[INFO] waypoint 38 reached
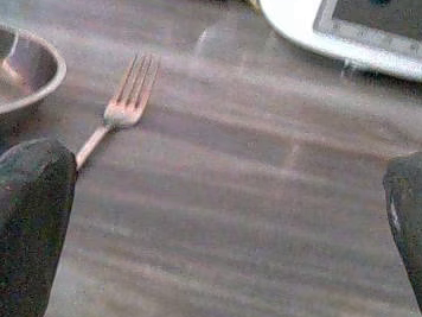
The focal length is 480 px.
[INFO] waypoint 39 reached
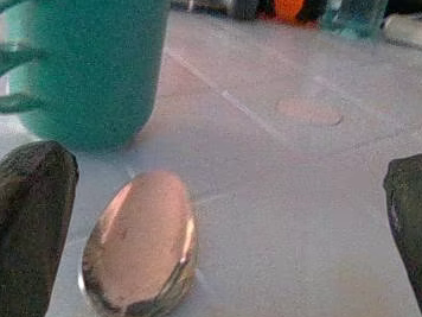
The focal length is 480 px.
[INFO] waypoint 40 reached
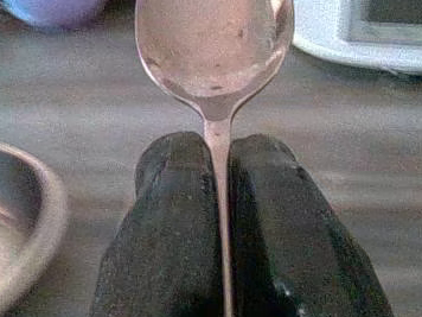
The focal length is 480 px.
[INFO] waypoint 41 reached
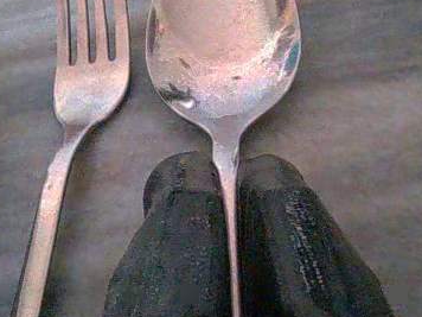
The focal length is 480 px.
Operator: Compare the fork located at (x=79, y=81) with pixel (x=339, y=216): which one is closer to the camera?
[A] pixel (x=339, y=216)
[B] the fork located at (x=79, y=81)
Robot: A
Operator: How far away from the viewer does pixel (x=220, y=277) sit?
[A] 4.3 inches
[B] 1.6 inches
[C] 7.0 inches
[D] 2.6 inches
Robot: D
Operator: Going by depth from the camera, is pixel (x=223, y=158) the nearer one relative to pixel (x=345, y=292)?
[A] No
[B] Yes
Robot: A
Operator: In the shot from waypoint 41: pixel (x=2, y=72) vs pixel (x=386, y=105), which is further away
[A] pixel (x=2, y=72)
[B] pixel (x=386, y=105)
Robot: A
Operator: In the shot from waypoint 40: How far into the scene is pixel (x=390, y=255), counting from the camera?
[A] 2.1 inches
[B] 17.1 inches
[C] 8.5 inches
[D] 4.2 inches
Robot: C
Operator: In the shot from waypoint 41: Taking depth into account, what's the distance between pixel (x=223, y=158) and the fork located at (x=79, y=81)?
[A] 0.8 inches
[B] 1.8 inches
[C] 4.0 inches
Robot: B
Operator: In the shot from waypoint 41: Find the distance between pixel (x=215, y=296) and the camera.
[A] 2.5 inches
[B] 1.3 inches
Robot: A
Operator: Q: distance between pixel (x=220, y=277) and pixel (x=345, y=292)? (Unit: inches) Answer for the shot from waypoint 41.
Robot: 0.7 inches
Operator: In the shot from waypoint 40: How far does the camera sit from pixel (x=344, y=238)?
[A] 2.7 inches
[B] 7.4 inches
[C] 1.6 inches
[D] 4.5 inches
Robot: A
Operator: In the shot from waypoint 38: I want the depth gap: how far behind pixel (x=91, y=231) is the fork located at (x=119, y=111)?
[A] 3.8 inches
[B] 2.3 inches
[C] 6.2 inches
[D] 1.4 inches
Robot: A
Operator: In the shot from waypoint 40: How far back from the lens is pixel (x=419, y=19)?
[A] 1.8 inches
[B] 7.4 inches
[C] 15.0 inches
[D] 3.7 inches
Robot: C
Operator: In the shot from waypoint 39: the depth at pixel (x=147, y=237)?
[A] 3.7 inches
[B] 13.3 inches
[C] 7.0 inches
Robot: C
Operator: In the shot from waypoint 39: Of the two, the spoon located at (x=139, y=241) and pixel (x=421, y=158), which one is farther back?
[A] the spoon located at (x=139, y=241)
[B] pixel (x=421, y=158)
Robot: A
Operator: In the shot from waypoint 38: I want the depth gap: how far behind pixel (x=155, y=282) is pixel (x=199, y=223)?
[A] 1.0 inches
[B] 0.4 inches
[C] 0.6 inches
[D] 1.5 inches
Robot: D
